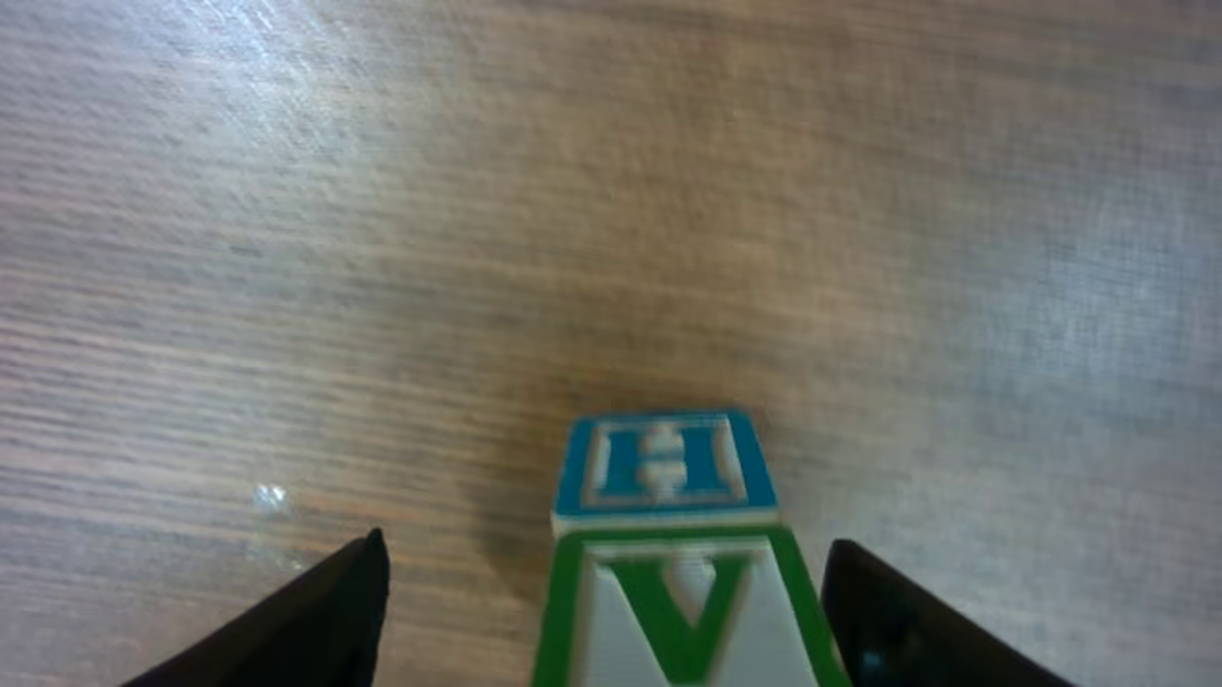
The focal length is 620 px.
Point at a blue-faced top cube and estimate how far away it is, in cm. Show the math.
Position in the image: (663, 468)
Edges: (561, 473), (763, 464)
Apparent size = √((763 − 561)² + (473 − 464)²) = 202 px
Actual size ≈ 2.9 cm
Depth = focal length × actual size / apparent size = 620 × 2.9 / 202 = 8.9 cm
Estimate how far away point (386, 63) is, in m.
0.090
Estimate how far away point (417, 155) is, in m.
0.094
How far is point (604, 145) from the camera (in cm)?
9.3
